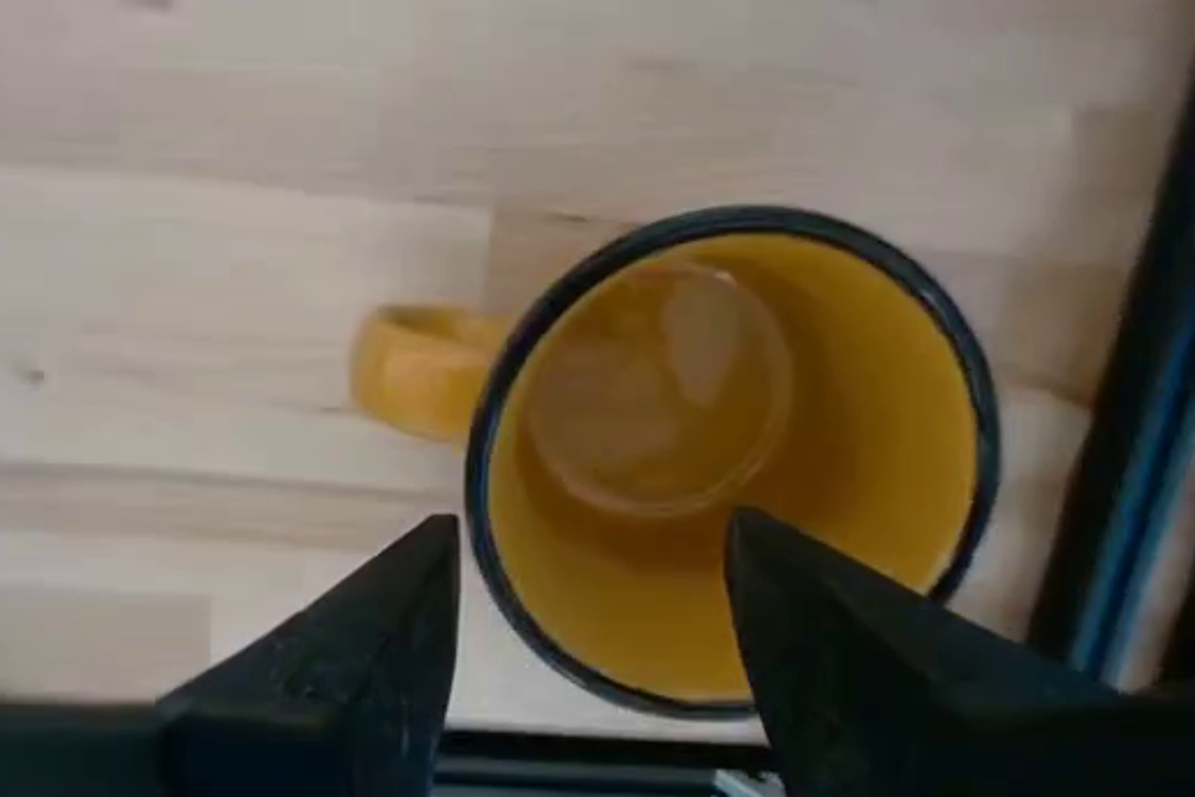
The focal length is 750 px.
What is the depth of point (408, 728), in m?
0.070
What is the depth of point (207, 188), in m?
0.224
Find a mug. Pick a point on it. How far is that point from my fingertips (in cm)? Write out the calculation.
Where the fingertips would meet: at (597, 543), depth ≈ 10.9 cm
Mug: at (744, 367), depth ≈ 23.4 cm
Ahead = object depth - fingertip depth = 23.4 - 10.9 = 12.5 cm
Right of the fingertips ≈ 5.8 cm
Down from the fingertips ≈ -3.4 cm
Straight-line distance = sqrt(ahead^2 + right^2 + down^2) = sqrt(12.5^2 + 5.8^2 + (-3.4)^2) = 14.2 cm
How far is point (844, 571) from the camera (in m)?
0.081
